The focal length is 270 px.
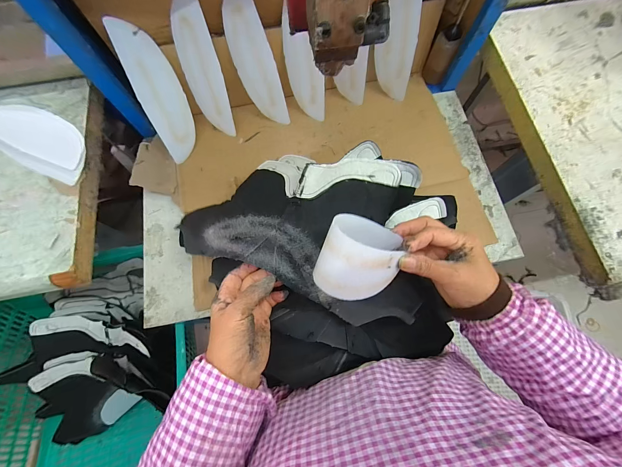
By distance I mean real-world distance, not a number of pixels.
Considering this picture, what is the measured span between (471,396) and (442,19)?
0.637 meters

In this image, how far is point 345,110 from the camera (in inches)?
21.99

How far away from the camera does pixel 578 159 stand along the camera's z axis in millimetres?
453

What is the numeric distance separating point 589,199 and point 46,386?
1061 millimetres

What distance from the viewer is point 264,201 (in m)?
0.406

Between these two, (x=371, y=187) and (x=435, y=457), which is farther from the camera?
(x=371, y=187)

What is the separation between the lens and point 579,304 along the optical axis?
1.061 m

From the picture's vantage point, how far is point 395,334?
1.276ft

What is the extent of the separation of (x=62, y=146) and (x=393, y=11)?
0.609 metres

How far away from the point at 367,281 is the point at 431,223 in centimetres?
10.9

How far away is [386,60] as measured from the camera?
517 mm

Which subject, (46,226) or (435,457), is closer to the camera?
(435,457)

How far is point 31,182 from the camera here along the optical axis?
0.464m

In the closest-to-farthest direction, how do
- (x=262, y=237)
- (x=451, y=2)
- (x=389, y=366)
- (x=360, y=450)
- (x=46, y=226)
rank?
(x=360, y=450)
(x=389, y=366)
(x=262, y=237)
(x=46, y=226)
(x=451, y=2)

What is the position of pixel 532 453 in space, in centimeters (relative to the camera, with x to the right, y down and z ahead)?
(15.0, 14.9, 18.5)

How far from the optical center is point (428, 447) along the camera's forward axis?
20.3 cm

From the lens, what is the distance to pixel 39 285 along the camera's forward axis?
41.7cm

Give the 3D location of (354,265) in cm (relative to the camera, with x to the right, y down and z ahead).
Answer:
(4.3, 3.1, 26.8)

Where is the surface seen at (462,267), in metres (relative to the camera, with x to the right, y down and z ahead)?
(0.155, 0.034, 0.277)

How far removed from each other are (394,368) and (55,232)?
1.765 ft

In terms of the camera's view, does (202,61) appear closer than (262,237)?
No

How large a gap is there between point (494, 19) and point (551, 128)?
0.206m

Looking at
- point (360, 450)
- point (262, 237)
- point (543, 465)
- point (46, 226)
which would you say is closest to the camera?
point (543, 465)
